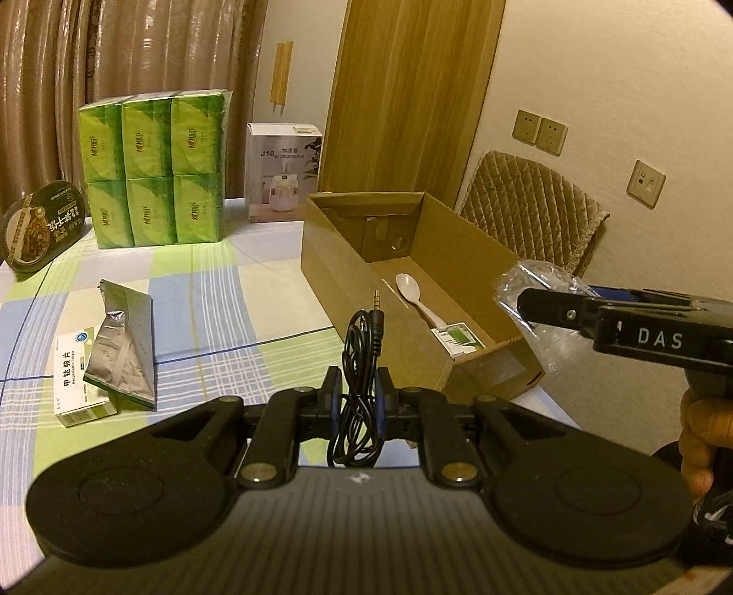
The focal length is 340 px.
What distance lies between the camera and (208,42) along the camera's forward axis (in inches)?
39.92

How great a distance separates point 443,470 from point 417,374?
0.748 feet

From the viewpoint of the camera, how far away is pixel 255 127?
57.2cm

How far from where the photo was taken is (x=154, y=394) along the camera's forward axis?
303mm

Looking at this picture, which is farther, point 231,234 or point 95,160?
point 231,234

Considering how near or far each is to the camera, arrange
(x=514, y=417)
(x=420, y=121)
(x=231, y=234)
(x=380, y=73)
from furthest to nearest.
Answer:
(x=420, y=121), (x=380, y=73), (x=231, y=234), (x=514, y=417)

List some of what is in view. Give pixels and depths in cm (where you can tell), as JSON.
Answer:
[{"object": "medicine box", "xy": [76, 380], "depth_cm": 26.1}, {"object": "checked desk", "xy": [220, 298], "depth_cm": 45.3}, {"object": "foil pouch", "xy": [122, 347], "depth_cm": 28.9}, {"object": "cardboard box", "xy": [347, 274], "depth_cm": 37.4}, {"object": "small carton", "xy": [458, 338], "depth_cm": 41.6}, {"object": "coiled black audio cable", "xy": [361, 366]}]

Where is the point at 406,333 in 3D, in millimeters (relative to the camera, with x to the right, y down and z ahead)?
(39, 35, 288)

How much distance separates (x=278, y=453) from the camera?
66 millimetres

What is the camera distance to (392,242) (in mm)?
587

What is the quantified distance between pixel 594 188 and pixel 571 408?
61.6cm

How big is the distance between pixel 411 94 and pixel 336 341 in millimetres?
694

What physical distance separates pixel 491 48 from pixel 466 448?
3.652ft

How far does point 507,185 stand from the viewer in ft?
2.773

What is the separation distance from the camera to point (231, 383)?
1.135 feet

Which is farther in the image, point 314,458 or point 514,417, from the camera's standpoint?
point 314,458

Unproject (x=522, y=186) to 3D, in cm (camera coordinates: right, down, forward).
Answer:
(43.2, -28.5, 80.8)

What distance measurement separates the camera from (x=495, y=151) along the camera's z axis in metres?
0.885
